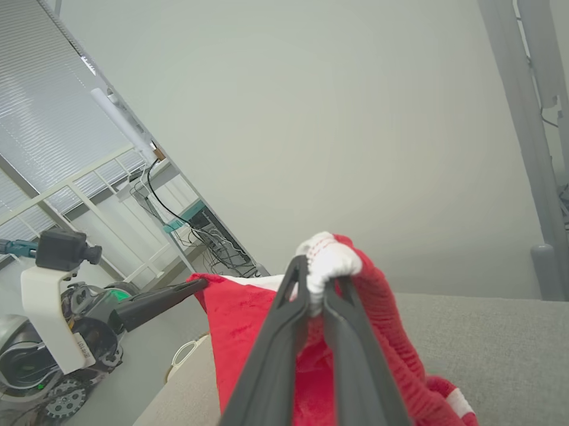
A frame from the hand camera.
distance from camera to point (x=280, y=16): 49.8 centimetres
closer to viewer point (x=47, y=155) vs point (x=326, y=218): point (x=326, y=218)
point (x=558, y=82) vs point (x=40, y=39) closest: point (x=558, y=82)
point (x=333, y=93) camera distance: 54.8 centimetres
